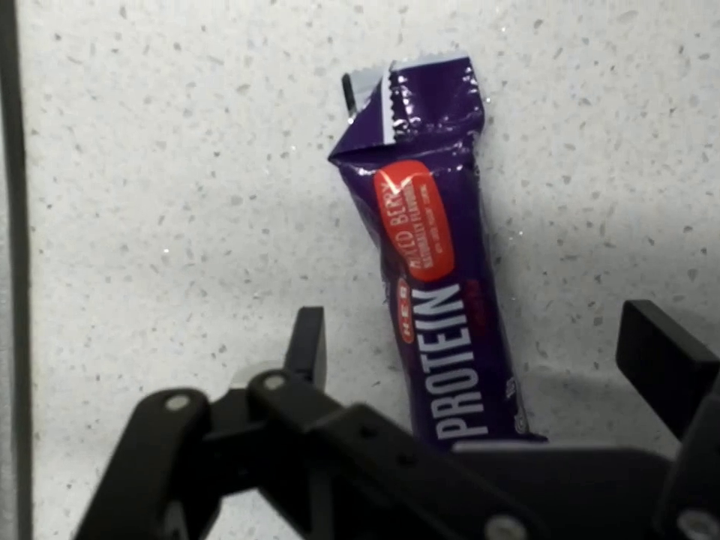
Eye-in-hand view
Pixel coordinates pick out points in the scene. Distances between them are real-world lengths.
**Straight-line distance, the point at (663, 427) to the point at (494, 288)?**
approx. 88 mm

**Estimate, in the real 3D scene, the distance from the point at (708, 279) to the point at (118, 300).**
approx. 207 mm

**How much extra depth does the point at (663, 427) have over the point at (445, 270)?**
approx. 32 mm

